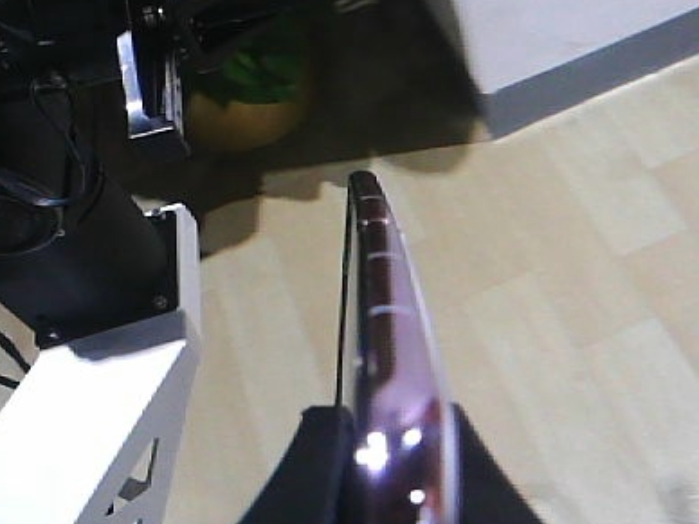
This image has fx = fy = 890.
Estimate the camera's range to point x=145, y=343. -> About 0.50 metres
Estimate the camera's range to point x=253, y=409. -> About 1.39 metres
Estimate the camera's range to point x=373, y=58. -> About 1.76 metres
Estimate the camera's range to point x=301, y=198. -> About 1.61 metres
